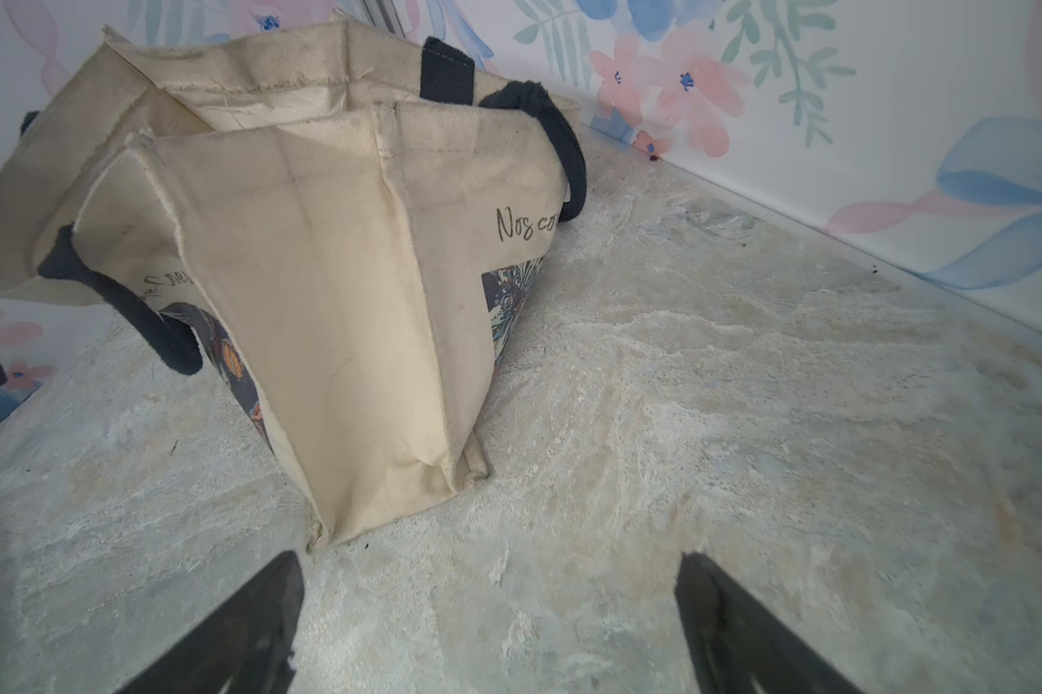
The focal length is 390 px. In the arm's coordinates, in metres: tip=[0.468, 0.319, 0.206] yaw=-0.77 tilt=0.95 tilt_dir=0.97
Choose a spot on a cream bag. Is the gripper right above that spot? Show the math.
Cream bag: pixel (310, 212)
Where the gripper would land: (568, 567)
Gap right in the picture ≈ -0.110 m
Gap up in the picture ≈ 0.152 m
Picture right, in the arm's axes = (cos(yaw), sin(yaw)) = (cos(-0.77), sin(-0.77)) = (0.718, -0.696)
Picture up, in the arm's axes = (-sin(yaw), cos(yaw)) = (0.696, 0.718)
Move = gap right * picture right + gap up * picture up = -0.110 * (0.718, -0.696) + 0.152 * (0.696, 0.718) = (0.027, 0.186) m
New position = tip + move = (0.468, 0.319) + (0.027, 0.186) = (0.495, 0.505) m
Length of the move = sqrt(0.027^2 + 0.186^2) = 0.188 m
Lined up (within 0.02 m)? 0.188 >= 0.02, so no
